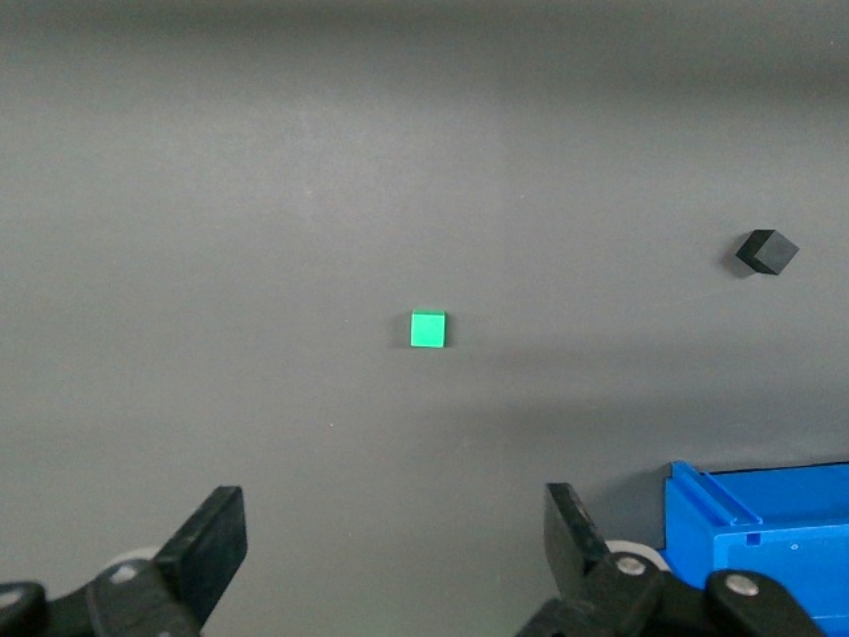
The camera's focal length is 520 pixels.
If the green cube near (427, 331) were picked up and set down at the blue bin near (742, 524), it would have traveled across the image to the right.
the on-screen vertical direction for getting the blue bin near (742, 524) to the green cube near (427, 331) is up
